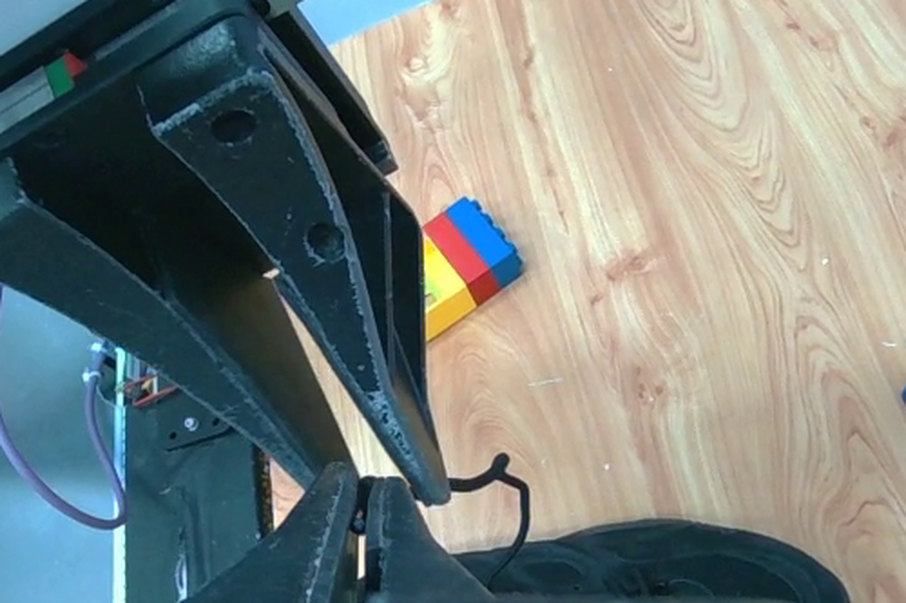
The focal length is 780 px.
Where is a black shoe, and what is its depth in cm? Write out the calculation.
Position in the image: (651, 558)
Opposite edges: (522, 547), (845, 592)
Size in pixels = √((845 − 522)² + (592 − 547)²) = 326 px
Actual size ≈ 15.5 cm
Depth = focal length × actual size / size in pixels = 780 × 15.5 / 326 = 37.1 cm
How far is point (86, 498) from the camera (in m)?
0.64
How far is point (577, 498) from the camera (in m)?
0.48
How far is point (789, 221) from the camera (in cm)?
49.4
